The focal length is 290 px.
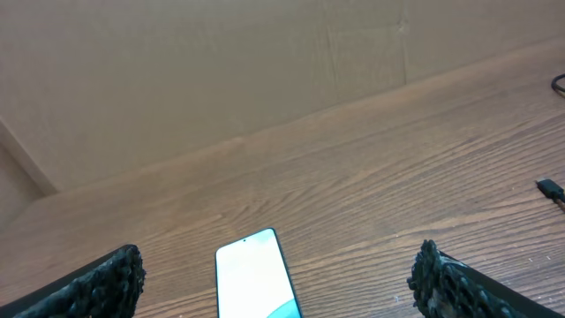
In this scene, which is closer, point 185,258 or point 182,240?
point 185,258

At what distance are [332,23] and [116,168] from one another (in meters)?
0.55

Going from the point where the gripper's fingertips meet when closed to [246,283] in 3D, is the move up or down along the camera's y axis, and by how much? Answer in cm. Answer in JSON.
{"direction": "down", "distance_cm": 8.9}

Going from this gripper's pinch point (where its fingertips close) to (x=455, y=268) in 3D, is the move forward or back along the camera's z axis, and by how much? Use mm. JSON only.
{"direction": "back", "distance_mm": 17}

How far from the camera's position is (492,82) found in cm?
50.7

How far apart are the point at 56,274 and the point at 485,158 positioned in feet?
1.94

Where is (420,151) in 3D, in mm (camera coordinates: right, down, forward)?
(191, -11, 398)

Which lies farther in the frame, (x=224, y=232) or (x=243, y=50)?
(x=243, y=50)

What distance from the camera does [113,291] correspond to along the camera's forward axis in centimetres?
8.0

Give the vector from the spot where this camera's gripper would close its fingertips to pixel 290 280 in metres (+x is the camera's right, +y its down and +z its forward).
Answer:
(0.007, 0.082, 0.179)

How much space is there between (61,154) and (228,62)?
412 millimetres

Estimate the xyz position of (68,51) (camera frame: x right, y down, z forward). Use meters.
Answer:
(-0.395, -0.198, 0.521)

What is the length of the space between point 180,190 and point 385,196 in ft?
1.11

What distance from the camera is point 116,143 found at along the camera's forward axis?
0.61m

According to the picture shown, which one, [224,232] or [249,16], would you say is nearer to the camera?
[224,232]

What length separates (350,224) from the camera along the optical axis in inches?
12.71

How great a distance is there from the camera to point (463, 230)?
27.5 cm

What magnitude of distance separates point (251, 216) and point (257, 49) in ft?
1.09

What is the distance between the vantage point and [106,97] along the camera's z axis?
56.4cm

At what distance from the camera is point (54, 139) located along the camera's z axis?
59.1 cm

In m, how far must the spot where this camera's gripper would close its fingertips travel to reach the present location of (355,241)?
0.23

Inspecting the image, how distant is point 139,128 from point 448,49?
66.3cm

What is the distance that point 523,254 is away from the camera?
0.24 meters

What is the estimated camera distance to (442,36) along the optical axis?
57.4 cm

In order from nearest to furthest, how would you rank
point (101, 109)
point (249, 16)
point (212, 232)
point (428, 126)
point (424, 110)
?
point (212, 232)
point (428, 126)
point (424, 110)
point (249, 16)
point (101, 109)

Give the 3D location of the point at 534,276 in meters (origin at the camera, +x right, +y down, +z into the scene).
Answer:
(0.198, 0.092, 0.224)

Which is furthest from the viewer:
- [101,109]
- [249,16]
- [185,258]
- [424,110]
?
[101,109]
